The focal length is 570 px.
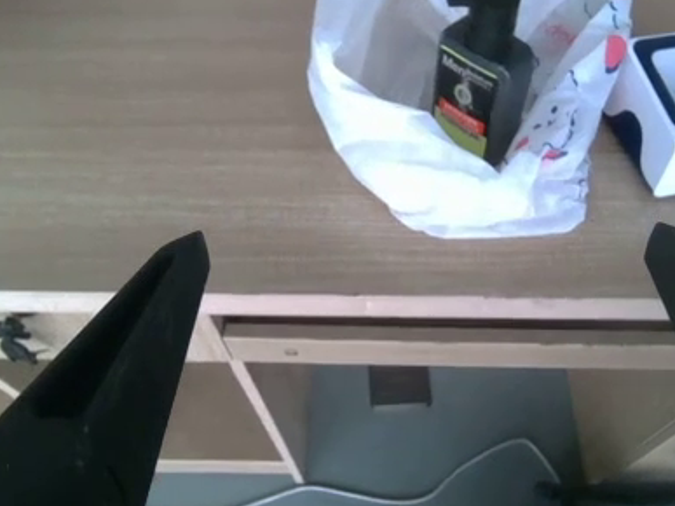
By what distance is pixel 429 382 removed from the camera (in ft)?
3.581

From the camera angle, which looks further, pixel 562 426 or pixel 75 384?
pixel 562 426

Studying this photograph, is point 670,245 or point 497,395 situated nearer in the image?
point 670,245

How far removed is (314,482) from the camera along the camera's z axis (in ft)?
3.298

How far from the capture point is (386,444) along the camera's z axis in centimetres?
103.3

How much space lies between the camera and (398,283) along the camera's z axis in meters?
0.390

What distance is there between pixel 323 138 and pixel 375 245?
0.116 meters

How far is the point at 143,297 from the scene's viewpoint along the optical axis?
0.106 meters

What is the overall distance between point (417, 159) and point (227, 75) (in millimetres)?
240

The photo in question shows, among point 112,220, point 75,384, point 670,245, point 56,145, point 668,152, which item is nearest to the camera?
point 75,384

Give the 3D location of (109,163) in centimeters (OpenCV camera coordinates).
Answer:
(-18.1, -7.1, 46.9)

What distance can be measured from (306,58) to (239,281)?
247 mm

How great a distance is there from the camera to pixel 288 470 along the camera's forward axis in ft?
3.086

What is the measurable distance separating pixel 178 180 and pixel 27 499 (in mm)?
402

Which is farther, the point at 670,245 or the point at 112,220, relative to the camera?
the point at 112,220

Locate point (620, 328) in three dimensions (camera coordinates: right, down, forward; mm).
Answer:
(234, 63, 454)

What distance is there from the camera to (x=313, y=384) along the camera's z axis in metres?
1.106

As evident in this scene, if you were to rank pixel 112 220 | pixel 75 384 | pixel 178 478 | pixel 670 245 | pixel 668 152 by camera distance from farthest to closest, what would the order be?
pixel 178 478, pixel 112 220, pixel 668 152, pixel 670 245, pixel 75 384

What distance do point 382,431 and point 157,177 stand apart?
0.742 meters

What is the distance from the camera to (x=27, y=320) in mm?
454

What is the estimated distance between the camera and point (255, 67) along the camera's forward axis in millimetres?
532

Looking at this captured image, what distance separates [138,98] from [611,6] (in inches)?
15.56

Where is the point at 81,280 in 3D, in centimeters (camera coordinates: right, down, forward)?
(-17.6, 2.0, 40.5)
